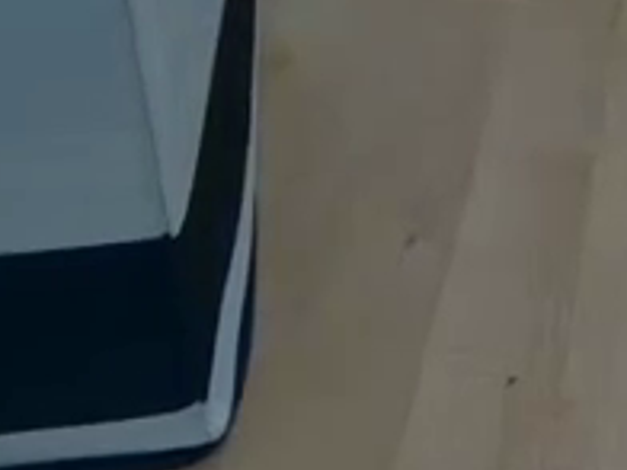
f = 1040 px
The picture puts the spot at (590, 231) at a depth of 14 inches.
The distance of the spot at (590, 231) from the spot at (542, 87) is about 3 inches.
In the comparison between the spot at (388, 420) and the spot at (180, 183), the closer to the camera is the spot at (180, 183).
The spot at (542, 87) lies at roughly 17 inches from the camera.
Measured from the camera, the spot at (567, 372) is 12 inches away.
The picture puts the spot at (443, 340) at a depth of 13 inches.
Looking through the camera, the spot at (535, 71) is about 17 inches away.
